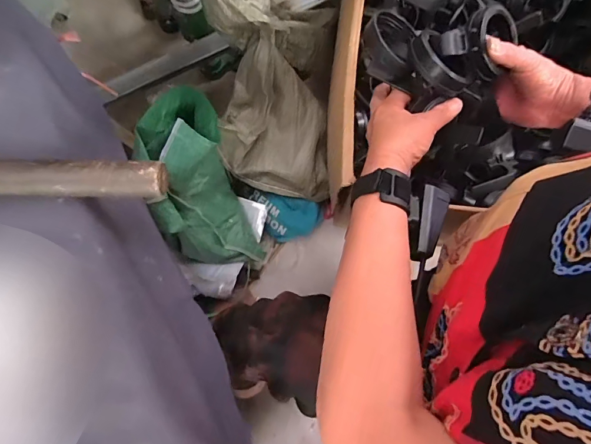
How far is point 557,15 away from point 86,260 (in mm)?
822

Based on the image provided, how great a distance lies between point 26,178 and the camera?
0.272 meters

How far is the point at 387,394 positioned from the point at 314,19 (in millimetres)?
651

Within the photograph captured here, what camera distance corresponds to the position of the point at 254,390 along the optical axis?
615 millimetres

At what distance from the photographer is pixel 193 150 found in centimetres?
45.0

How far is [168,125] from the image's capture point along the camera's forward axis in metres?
0.493

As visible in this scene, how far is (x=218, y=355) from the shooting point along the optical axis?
403 millimetres

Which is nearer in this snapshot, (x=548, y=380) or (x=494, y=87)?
(x=548, y=380)

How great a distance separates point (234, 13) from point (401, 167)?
1.225 ft

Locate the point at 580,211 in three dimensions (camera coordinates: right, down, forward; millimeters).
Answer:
(156, -6, 195)

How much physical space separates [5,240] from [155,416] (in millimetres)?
190

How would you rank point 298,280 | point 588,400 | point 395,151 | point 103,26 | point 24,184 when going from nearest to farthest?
point 588,400 → point 24,184 → point 395,151 → point 298,280 → point 103,26

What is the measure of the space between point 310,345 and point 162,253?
7.53 inches

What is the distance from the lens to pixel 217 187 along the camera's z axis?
0.638 meters

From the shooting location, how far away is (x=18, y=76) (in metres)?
0.304

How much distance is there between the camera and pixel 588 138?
0.323 meters

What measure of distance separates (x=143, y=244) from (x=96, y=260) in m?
0.059

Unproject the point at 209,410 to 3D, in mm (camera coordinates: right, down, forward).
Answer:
(-75, 164, 330)

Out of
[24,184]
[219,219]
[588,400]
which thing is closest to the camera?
[588,400]

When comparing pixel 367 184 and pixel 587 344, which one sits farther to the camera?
pixel 367 184

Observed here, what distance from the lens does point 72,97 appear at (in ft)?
1.170

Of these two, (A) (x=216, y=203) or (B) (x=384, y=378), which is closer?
(B) (x=384, y=378)

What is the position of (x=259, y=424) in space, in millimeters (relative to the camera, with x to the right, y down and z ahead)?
(-73, 409, 765)
